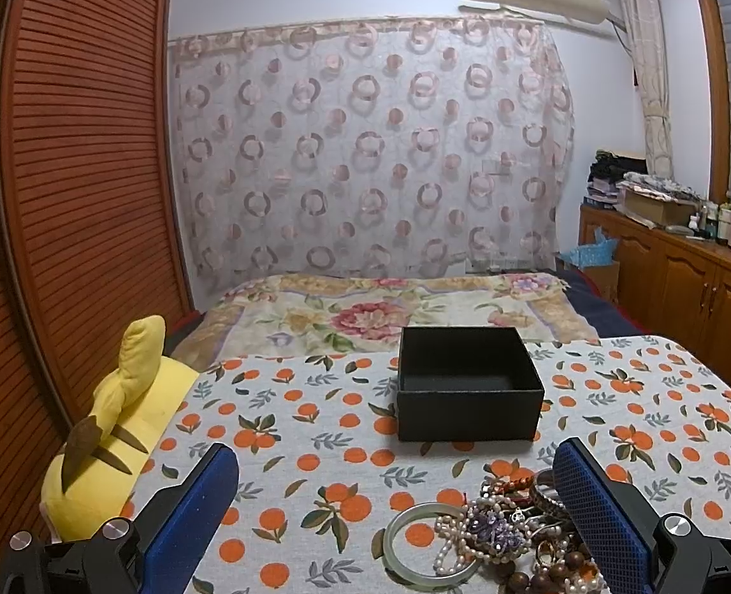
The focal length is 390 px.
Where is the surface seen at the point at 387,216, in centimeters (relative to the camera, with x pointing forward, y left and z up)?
(220.2, -11.9, 45.9)

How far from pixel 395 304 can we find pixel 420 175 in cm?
104.8

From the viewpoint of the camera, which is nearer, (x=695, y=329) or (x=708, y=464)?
(x=708, y=464)

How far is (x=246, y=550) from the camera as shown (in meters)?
0.23

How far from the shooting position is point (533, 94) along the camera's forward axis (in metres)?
1.92

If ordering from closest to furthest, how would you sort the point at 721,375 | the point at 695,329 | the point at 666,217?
the point at 721,375
the point at 695,329
the point at 666,217

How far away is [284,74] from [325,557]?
88.51 inches

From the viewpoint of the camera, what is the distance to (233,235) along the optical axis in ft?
7.26

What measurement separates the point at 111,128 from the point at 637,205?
2.21 metres

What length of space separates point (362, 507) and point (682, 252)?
5.783 ft

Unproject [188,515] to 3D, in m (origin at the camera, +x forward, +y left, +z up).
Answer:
(0.077, 0.044, -0.051)

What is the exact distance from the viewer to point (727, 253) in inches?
44.24

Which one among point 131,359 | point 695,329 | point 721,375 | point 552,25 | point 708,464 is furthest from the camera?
point 552,25

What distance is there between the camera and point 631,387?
1.235ft

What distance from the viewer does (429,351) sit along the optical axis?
1.416ft

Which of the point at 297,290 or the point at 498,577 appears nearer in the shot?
the point at 498,577

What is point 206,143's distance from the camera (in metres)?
2.02

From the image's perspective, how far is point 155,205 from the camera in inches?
44.16

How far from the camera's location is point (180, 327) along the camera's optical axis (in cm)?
119.5

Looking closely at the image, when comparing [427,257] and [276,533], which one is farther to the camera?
[427,257]

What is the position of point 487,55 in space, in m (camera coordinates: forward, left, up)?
(1.864, -0.655, 1.407)

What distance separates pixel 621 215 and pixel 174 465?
221.6 cm

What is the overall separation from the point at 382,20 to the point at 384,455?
226.2 cm
